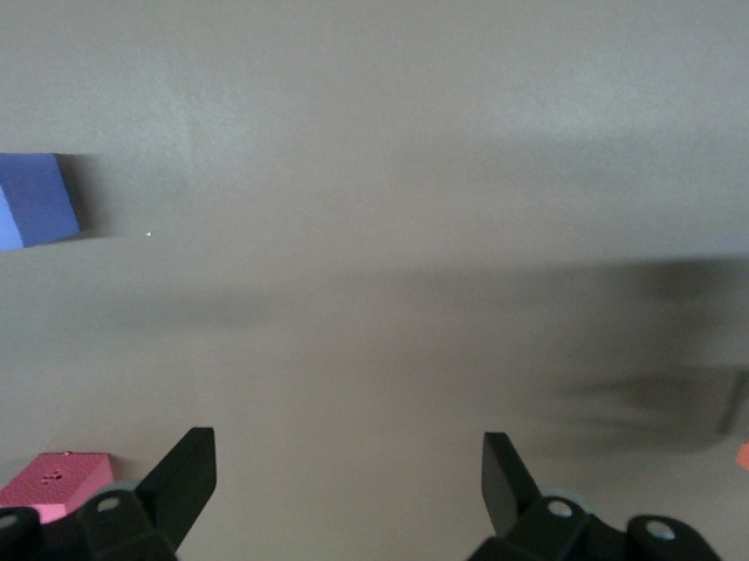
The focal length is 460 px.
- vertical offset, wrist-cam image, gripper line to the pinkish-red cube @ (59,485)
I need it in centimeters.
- down 11.5 centimeters
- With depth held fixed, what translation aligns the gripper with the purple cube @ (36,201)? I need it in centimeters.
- left 21.6 centimeters and up 10.6 centimeters
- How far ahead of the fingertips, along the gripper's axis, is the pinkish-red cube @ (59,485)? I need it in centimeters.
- 18.6 centimeters
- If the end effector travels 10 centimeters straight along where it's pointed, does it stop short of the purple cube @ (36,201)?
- yes
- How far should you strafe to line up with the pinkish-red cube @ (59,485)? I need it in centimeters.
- left 24.5 centimeters
